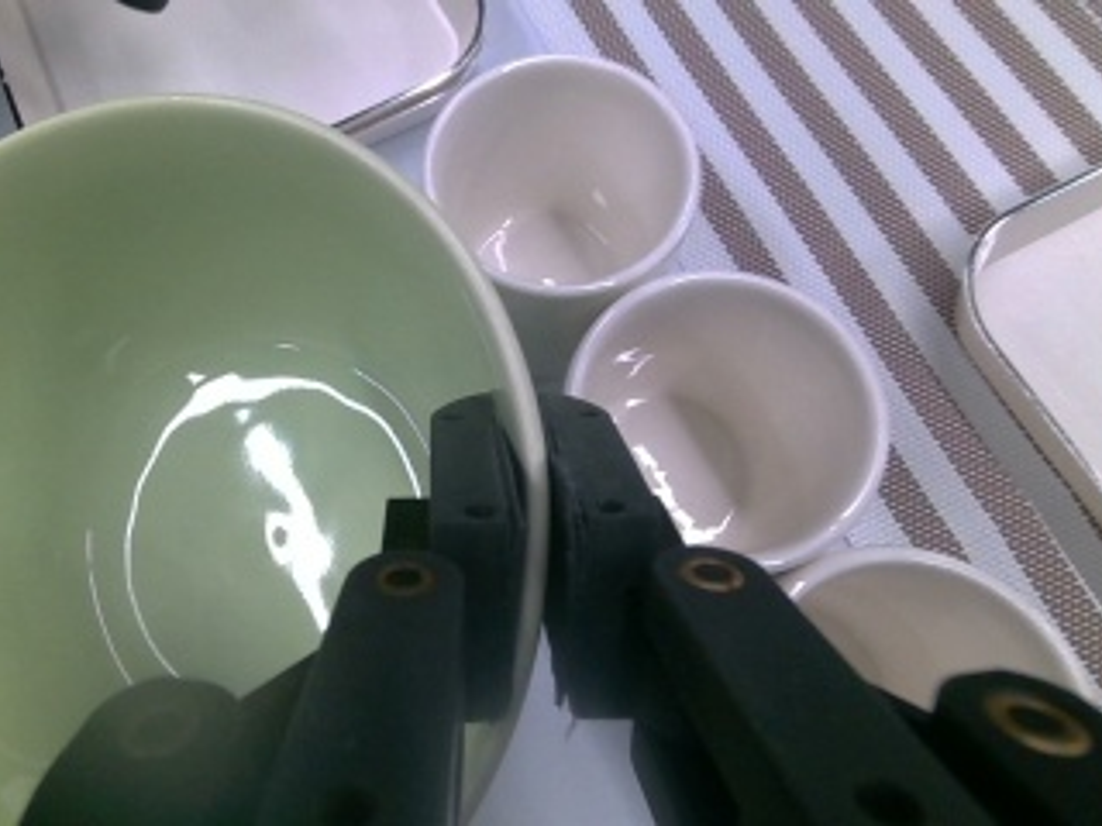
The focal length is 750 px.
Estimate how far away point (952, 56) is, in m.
0.24
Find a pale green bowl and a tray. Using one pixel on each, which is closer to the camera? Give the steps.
Pale green bowl: at (132, 352), depth: about 14.8 cm
Tray: at (356, 60), depth: about 25.8 cm
Compare the depths: 14.8 < 25.8
Closer: pale green bowl
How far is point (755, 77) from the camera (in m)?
0.25
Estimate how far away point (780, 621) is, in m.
0.06
